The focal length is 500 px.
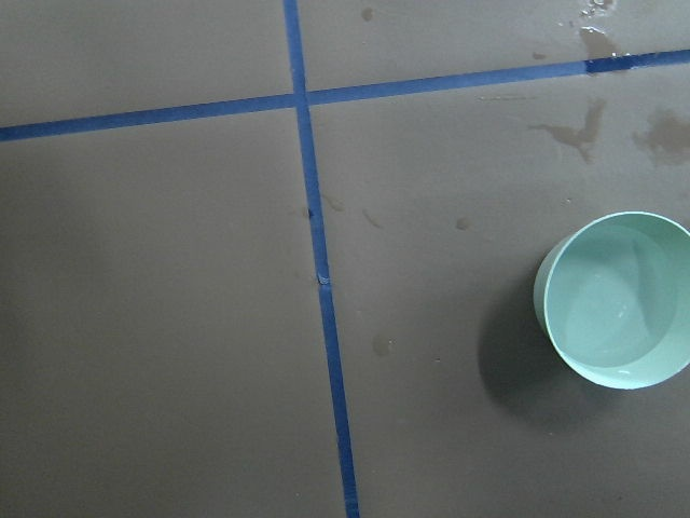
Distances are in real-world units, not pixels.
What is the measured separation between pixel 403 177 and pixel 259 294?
135 millimetres

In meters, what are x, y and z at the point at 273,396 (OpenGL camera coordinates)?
(-0.052, -0.098, -0.364)

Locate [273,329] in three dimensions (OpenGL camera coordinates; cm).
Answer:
(-5.2, -4.9, -36.3)

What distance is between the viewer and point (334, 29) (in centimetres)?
35.9

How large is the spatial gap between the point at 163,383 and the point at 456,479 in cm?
22.6

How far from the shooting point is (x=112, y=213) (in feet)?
1.165

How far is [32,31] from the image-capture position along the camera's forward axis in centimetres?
34.8

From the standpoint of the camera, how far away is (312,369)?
365 millimetres

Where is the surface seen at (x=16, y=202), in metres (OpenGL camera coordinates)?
(-0.231, 0.042, -0.351)

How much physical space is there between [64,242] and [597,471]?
427 millimetres

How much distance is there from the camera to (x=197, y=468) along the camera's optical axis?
1.188 ft

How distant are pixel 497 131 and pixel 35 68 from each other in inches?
13.05

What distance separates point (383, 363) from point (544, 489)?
0.156 m

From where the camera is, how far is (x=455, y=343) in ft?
1.216

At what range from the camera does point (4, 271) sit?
35.2cm

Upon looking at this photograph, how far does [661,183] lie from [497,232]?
0.427 ft

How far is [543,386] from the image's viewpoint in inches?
14.75

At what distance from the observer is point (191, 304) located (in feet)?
1.180
